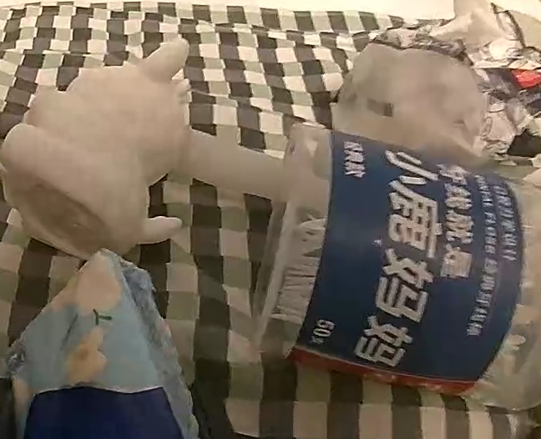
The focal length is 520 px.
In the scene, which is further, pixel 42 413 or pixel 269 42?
pixel 269 42

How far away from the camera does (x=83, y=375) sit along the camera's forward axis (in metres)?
0.091

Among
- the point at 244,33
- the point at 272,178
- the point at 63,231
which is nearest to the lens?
the point at 63,231

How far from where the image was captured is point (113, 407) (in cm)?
8.6

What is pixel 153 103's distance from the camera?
150mm

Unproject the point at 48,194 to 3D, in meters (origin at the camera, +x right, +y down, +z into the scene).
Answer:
(-0.059, -0.007, 0.129)

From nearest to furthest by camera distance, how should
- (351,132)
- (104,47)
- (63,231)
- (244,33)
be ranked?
(63,231) → (351,132) → (104,47) → (244,33)

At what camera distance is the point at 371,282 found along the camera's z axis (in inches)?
4.29

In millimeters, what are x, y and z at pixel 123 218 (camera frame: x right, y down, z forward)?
(-40, 0, 137)

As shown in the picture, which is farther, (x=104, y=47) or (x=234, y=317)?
(x=104, y=47)

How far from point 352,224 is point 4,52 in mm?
187

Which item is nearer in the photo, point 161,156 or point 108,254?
point 108,254

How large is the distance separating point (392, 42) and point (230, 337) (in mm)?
118

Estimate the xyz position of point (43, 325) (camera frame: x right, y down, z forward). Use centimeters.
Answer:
(-5.0, 2.3, 10.4)

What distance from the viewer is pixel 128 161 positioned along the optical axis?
0.140 m

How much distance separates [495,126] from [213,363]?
0.374 feet

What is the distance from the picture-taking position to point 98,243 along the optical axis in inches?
5.54

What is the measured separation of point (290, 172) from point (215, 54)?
5.45 inches

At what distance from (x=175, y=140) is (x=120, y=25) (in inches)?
4.96

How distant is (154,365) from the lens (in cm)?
9.2

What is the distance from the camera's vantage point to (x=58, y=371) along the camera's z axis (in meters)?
0.094

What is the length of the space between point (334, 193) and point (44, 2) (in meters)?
0.228

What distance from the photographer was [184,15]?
26.4cm
